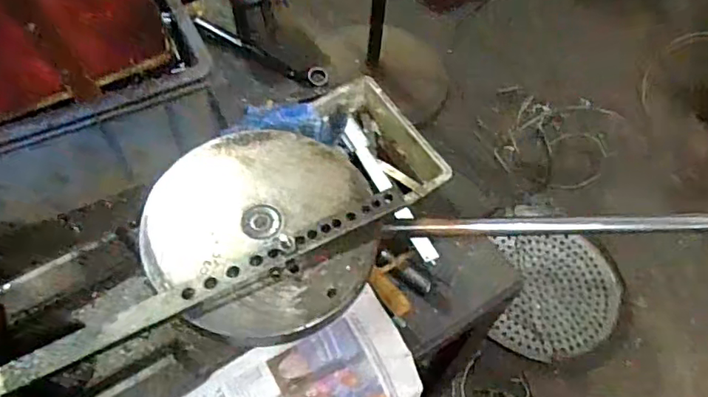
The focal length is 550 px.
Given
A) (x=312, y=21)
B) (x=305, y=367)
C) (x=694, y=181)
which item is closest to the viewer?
(x=305, y=367)

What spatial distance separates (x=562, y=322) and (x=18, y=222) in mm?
1171

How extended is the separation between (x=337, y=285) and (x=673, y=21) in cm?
179.1

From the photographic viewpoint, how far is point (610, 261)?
1.399 m

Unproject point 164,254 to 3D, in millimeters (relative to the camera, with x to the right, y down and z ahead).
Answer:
(-150, 45, 438)

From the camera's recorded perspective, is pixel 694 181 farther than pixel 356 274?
Yes

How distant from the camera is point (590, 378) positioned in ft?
4.137

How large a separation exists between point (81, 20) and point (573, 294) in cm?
124.7

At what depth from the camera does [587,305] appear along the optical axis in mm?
1357

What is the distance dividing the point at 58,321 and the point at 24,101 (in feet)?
0.653

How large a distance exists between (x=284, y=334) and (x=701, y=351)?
4.394 feet

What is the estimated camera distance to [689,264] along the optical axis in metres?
1.430

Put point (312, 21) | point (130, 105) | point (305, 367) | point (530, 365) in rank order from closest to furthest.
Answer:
point (305, 367) < point (130, 105) < point (530, 365) < point (312, 21)

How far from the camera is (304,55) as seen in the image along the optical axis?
29.65 inches

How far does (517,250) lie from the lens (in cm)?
140.7

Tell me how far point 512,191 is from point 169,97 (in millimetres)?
1294

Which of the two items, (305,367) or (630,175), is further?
(630,175)

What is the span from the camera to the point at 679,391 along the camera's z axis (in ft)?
4.089

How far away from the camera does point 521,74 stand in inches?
71.95

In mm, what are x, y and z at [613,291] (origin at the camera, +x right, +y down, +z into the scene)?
(644, 232, 1369)

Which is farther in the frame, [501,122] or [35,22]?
[501,122]

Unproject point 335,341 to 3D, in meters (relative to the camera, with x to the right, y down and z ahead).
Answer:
(-0.018, 0.134, 0.517)

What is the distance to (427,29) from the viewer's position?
1833 millimetres
